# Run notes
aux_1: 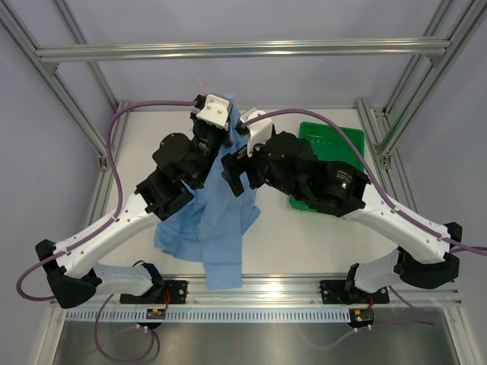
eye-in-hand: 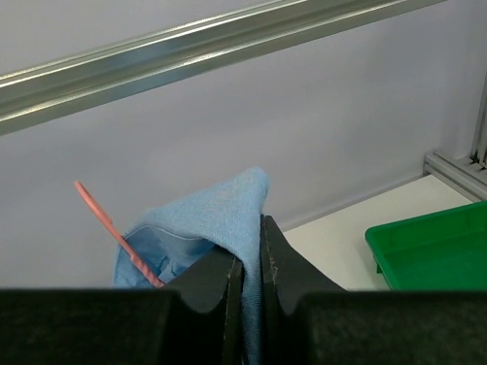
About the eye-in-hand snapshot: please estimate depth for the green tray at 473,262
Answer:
633 millimetres.
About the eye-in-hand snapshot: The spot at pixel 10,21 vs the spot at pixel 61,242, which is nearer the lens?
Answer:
The spot at pixel 10,21.
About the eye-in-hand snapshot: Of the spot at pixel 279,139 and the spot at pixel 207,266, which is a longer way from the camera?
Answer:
The spot at pixel 279,139.
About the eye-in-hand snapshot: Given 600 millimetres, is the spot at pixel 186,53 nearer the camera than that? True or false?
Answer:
True.
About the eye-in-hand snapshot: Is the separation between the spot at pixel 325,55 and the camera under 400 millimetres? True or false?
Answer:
False.
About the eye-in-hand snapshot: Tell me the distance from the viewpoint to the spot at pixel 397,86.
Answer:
713 millimetres.
